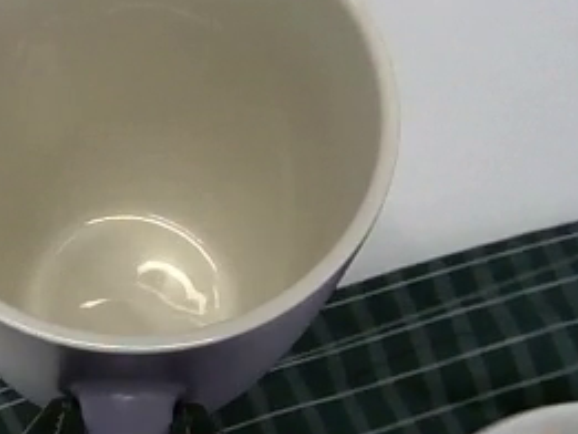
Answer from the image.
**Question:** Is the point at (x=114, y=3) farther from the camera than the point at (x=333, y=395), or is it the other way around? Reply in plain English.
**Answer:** When the point at (x=114, y=3) and the point at (x=333, y=395) are compared by camera distance, the farther is the point at (x=333, y=395).

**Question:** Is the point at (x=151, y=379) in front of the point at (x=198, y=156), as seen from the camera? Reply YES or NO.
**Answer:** YES.

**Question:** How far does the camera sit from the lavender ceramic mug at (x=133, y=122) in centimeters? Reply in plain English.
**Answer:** The lavender ceramic mug at (x=133, y=122) has a depth from the camera of 17.9 centimetres.

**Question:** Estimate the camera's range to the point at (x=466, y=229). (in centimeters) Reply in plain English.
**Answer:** The distance between the lens and the point at (x=466, y=229) is 36.4 centimetres.

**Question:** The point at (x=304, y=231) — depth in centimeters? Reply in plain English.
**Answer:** From where the picture was taken, the point at (x=304, y=231) is about 16.7 centimetres away.

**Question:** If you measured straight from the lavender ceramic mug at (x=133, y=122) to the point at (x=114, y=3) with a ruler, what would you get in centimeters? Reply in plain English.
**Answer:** A string stretched from the lavender ceramic mug at (x=133, y=122) to the point at (x=114, y=3) would measure 2.8 centimetres.

